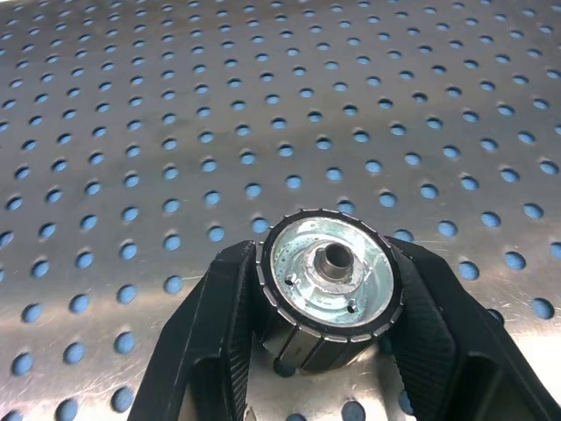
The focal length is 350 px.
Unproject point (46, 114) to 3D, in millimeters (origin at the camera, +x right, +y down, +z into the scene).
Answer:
(-114, -48, 167)

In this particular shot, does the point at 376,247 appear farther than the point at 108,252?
No

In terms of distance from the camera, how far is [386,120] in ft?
0.49

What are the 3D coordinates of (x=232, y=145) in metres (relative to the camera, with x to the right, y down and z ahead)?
(-0.019, -0.028, 0.147)

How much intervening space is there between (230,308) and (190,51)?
0.548 feet

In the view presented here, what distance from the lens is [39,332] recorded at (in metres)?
0.11

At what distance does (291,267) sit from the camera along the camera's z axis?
0.278 feet

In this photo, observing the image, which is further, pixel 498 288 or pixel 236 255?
pixel 498 288

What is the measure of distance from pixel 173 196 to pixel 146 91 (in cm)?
7.2

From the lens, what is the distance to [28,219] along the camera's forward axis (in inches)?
5.17

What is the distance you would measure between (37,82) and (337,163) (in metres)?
0.17

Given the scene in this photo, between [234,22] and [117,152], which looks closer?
[117,152]

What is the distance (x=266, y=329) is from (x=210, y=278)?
21 millimetres

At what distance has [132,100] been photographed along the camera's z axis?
0.17 meters

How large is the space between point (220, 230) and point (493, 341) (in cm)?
8.8

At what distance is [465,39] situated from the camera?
7.17 inches

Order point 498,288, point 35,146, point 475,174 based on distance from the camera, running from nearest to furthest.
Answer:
point 498,288 < point 475,174 < point 35,146

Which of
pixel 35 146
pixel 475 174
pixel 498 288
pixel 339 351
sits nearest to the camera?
pixel 339 351

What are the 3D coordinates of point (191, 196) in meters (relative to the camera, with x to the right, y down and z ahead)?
(-0.033, -0.006, 0.132)

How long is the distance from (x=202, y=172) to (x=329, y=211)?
0.06 m

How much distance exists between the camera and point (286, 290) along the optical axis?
0.268 feet

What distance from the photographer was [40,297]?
0.372 feet

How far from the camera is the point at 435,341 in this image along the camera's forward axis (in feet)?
0.22
